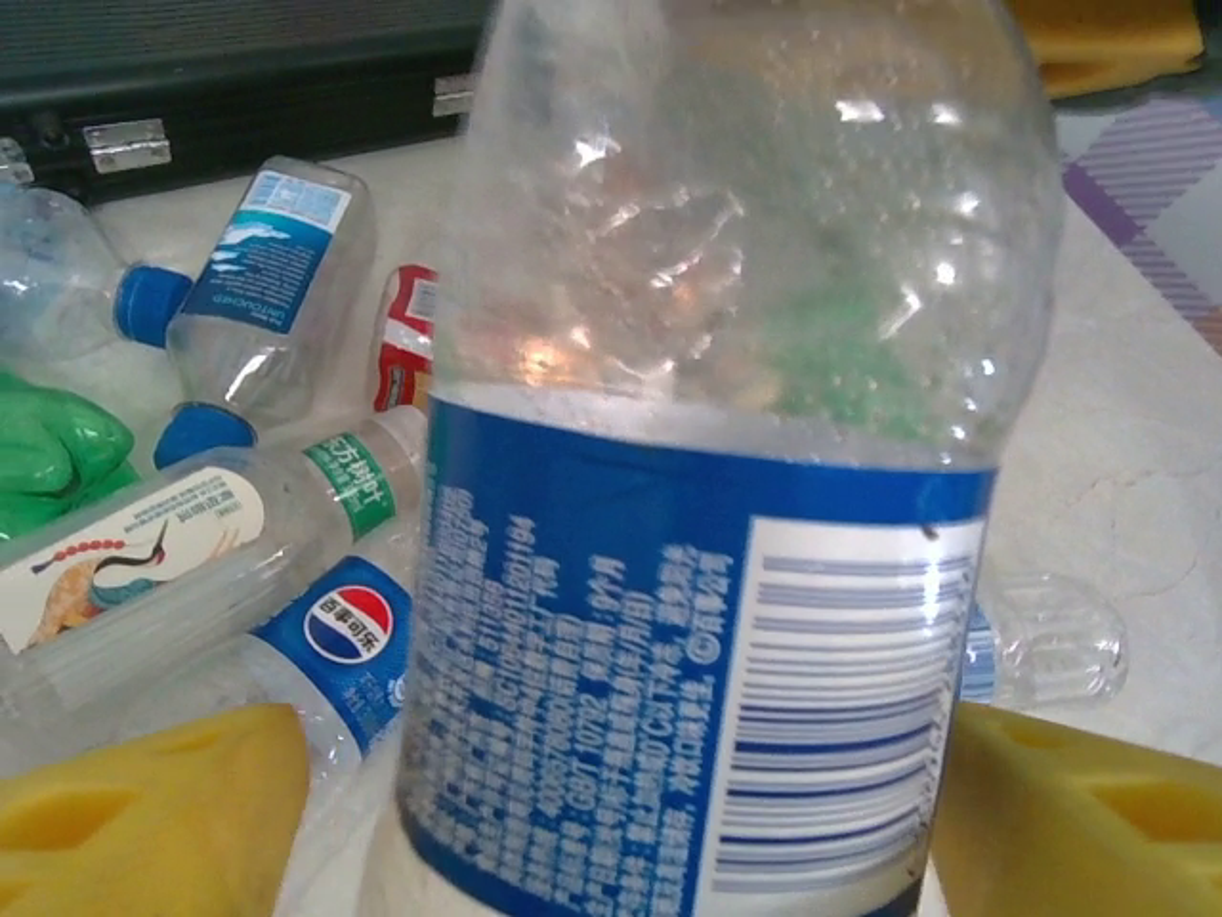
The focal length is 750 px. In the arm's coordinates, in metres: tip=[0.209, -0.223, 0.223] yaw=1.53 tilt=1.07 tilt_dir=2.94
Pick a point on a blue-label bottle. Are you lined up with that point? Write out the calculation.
Blue-label bottle: at (726, 633)
Going straight down, the gripper lands at: (606, 744)
Error right in the image ~ 0.000 m
Error up in the image ~ 0.001 m
Image right, in the arm's axes = (cos(yaw), sin(yaw)) = (cos(1.53), sin(1.53)) = (0.041, 0.999)
Image up, in the arm's axes = (-sin(yaw), cos(yaw)) = (-0.999, 0.041)
Move = error right * image right + error up * image up = 0.000 * (0.041, 0.999) + 0.001 * (-0.999, 0.041) = (-0.001, 0.000) m
Goal = tip + move = (0.209, -0.223) + (-0.001, 0.000) = (0.208, -0.223) m
Distance to move = sqrt((-0.001)**2 + 0.000**2) = 0.001 m
Lined up (within 0.02 m)? 0.001 < 0.02, so yes
